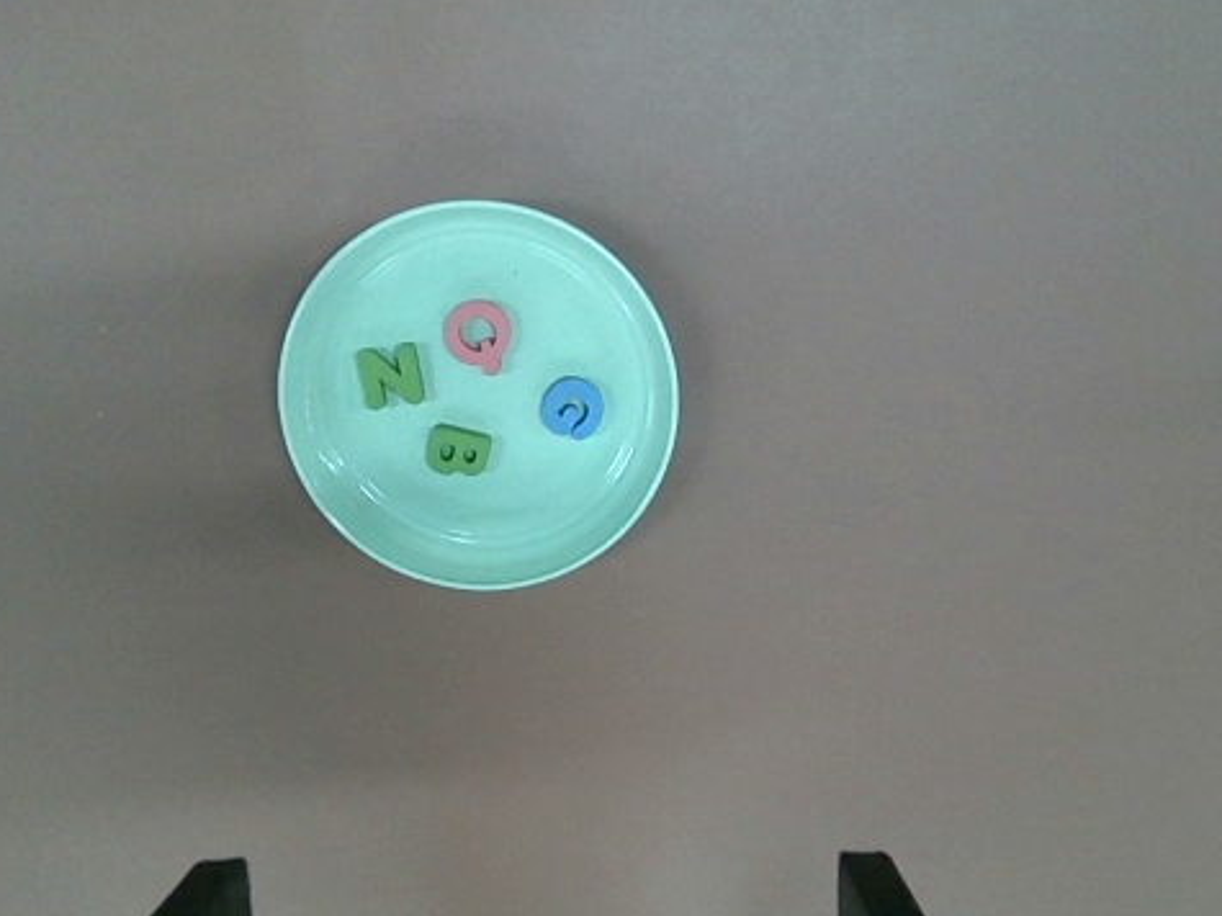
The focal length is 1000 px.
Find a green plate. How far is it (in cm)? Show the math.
Position in the image: (479, 394)
Endpoints: (279, 396), (677, 396)
Span in pixels = 677 - 279 = 398 px
Real span: about 19.7 cm
Depth = focal length * real span / span in pixels = 1000 * 19.7 / 398 = 49.5 cm
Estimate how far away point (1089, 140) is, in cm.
48.8
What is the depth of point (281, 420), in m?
0.520
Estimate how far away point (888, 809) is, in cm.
61.5
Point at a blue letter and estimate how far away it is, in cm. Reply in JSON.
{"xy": [577, 410], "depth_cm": 51.6}
